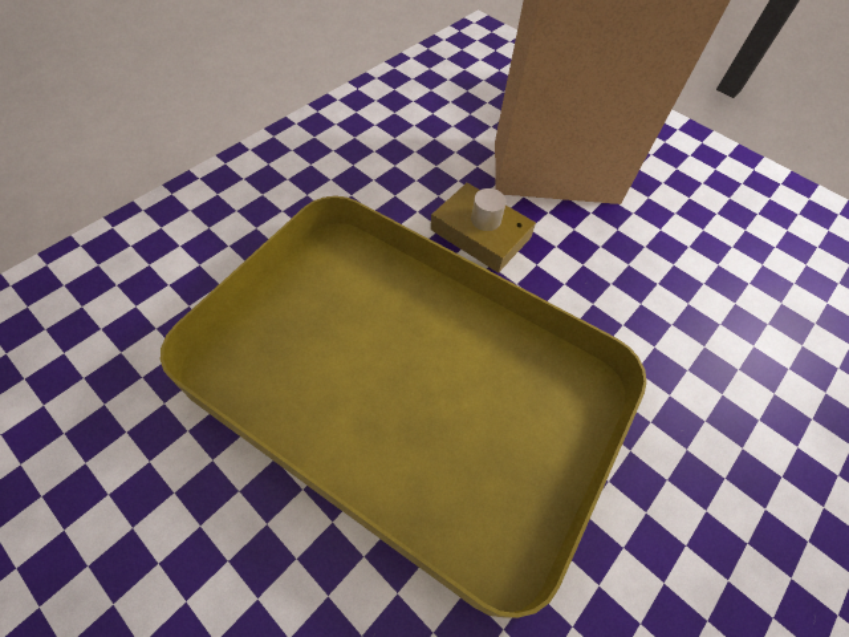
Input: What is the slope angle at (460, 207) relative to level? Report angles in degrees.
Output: 0°
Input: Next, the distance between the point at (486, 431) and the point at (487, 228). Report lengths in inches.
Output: 7.3 inches
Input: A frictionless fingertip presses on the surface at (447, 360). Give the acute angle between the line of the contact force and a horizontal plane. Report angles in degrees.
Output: 90°
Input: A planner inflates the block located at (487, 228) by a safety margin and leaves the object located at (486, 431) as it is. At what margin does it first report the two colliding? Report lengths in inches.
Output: 1.2 inches
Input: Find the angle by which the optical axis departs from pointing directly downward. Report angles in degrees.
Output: 32°
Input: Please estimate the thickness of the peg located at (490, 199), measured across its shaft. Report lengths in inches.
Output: 1.1 inches
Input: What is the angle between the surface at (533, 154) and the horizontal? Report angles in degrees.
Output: 90°
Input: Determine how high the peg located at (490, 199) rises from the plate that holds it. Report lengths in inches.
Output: 1.0 inches
